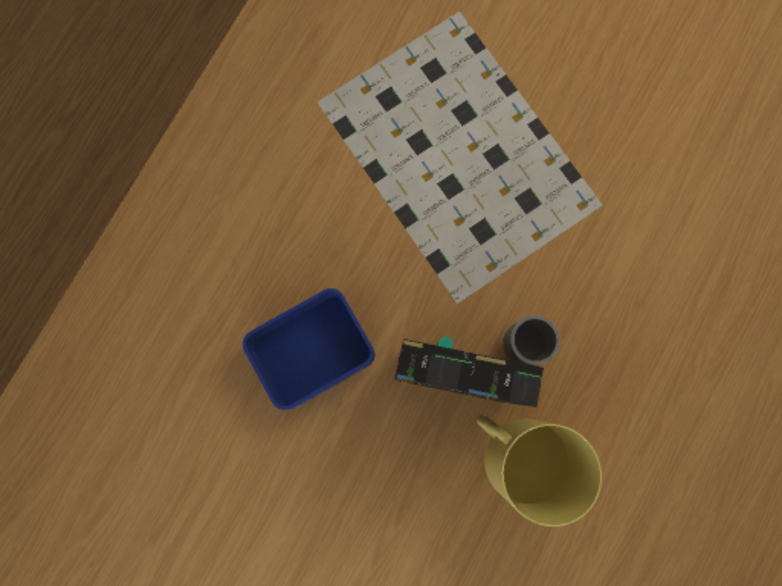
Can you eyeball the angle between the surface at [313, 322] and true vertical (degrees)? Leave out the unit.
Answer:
90
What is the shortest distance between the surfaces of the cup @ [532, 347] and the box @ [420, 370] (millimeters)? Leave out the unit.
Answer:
11
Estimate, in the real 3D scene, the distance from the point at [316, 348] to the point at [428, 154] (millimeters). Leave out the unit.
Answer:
266
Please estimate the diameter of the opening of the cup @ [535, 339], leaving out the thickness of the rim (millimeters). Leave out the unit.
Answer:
45
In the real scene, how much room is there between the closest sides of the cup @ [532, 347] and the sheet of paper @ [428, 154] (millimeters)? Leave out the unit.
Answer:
56
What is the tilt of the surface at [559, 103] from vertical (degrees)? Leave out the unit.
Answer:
90
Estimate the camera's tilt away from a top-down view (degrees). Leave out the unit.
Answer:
8
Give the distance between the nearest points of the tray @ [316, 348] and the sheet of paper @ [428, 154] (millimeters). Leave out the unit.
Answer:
105
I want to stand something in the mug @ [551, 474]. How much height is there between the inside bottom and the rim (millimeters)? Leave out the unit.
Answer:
116
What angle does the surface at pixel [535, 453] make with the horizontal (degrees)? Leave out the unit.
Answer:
0
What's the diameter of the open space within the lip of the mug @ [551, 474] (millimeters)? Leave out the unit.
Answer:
92
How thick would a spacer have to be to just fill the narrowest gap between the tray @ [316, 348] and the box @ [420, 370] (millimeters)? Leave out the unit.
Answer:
27
